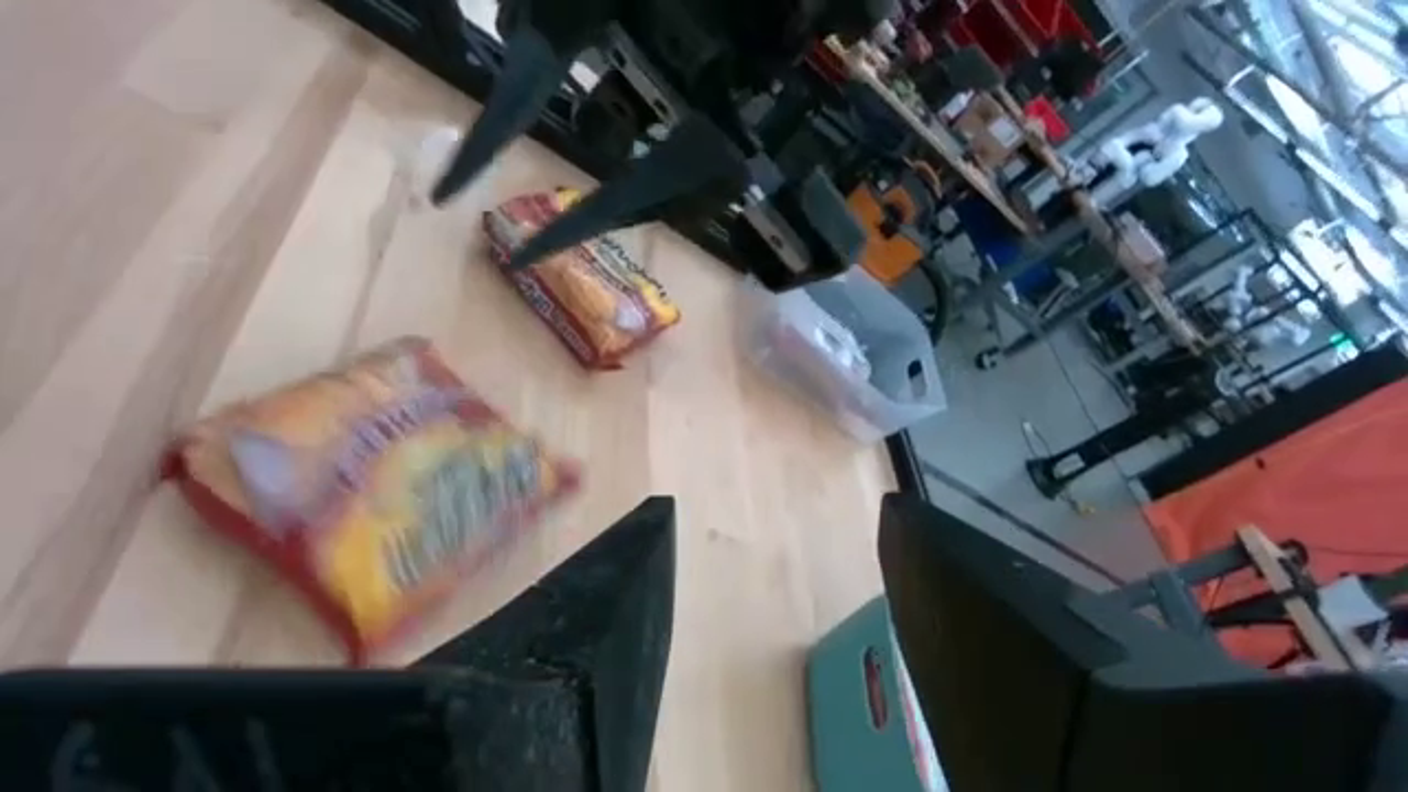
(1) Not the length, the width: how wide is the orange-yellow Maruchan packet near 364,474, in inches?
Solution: 4.5
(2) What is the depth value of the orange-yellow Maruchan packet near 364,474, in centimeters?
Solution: 28.2
